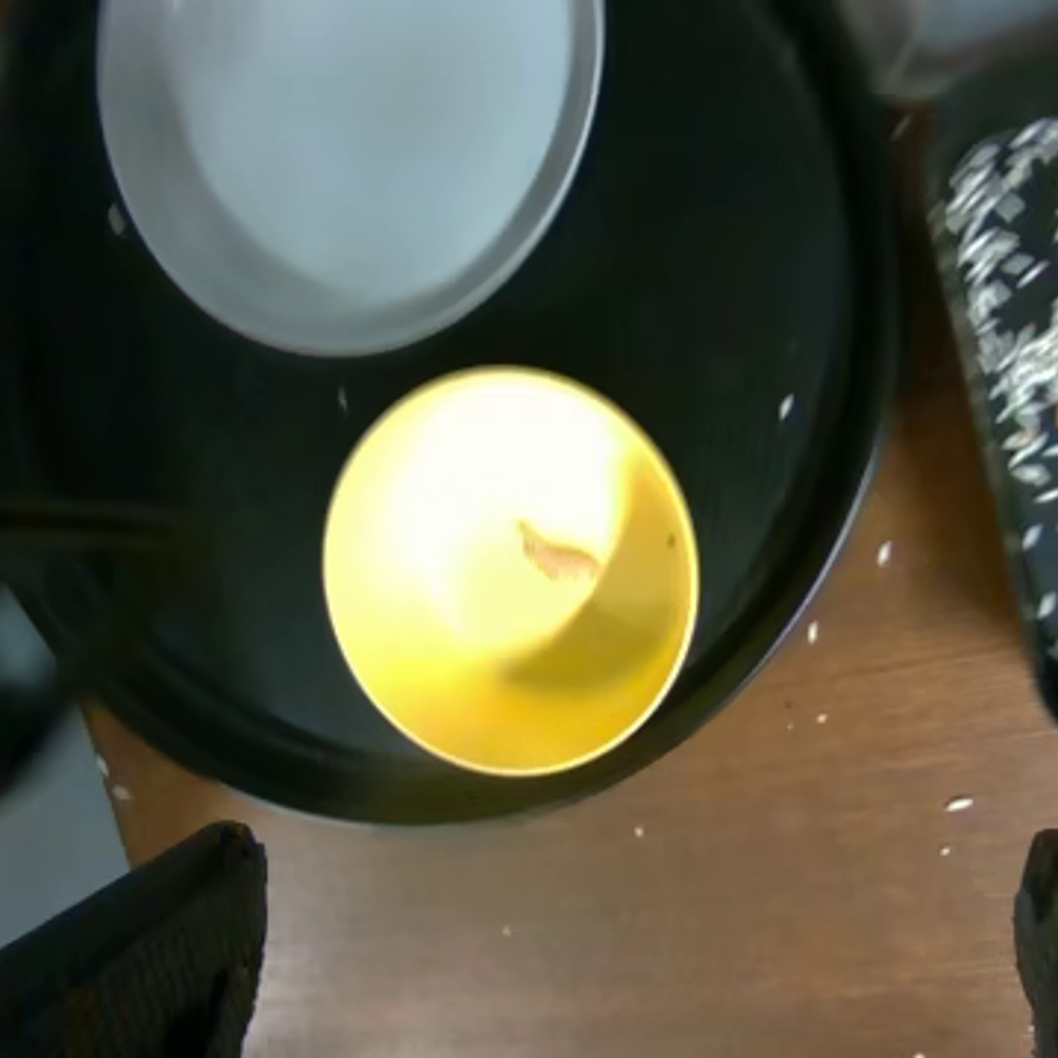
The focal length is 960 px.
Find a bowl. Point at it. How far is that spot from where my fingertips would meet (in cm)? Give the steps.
Where the fingertips would meet: pixel (633, 877), depth: about 9.5 cm
Bowl: pixel (509, 539), depth: about 32.7 cm
Ahead = object depth - fingertip depth = 32.7 - 9.5 = 23.2 cm
Right of the fingertips: about -4.3 cm
Down from the fingertips: about -3.1 cm
Distance = sqrt(ahead^2 + right^2 + down^2) = sqrt(23.2^2 + (-4.3)^2 + (-3.1)^2) = 23.8 cm
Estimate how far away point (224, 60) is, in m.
0.343
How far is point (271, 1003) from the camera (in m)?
0.384
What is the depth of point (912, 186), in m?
0.287
